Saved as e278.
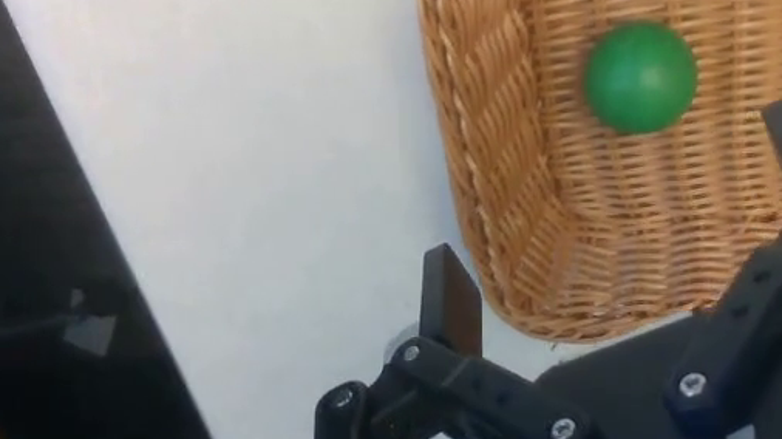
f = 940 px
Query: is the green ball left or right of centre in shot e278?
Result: right
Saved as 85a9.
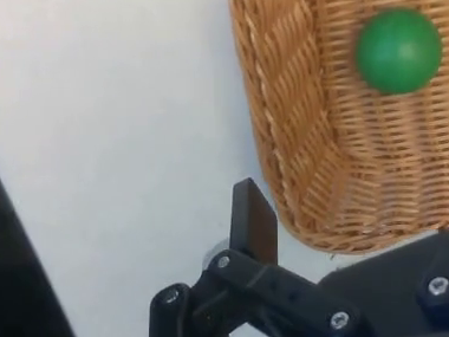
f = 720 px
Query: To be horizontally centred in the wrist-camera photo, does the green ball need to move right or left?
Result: left
